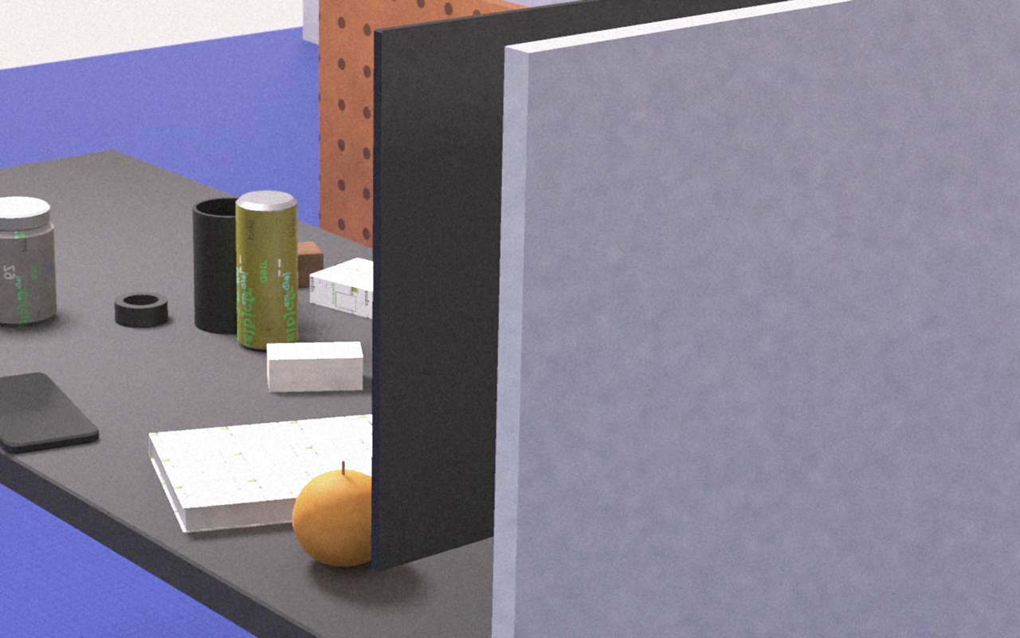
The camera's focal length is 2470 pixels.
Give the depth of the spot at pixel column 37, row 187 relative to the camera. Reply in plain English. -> The camera sees the spot at pixel column 37, row 187 at a depth of 8.7 ft.
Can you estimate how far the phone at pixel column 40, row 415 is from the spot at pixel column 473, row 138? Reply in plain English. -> The segment joining the spot at pixel column 473, row 138 and the phone at pixel column 40, row 415 has a length of 2.1 ft.
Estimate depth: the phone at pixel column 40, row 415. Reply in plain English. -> The z-distance from the camera to the phone at pixel column 40, row 415 is 6.5 ft.
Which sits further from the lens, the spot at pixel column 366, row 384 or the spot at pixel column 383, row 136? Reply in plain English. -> Given the spot at pixel column 383, row 136 and the spot at pixel column 366, row 384, the farther one from the lens is the spot at pixel column 366, row 384.
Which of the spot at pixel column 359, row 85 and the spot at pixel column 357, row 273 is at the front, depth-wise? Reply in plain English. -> Of the two, the spot at pixel column 359, row 85 and the spot at pixel column 357, row 273, the one nearest the camera is the spot at pixel column 357, row 273.
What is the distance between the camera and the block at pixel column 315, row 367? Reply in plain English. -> The camera is separated from the block at pixel column 315, row 367 by 6.8 ft.
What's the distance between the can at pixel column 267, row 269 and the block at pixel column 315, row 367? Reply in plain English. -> Going straight from the can at pixel column 267, row 269 to the block at pixel column 315, row 367 covers 0.4 ft.
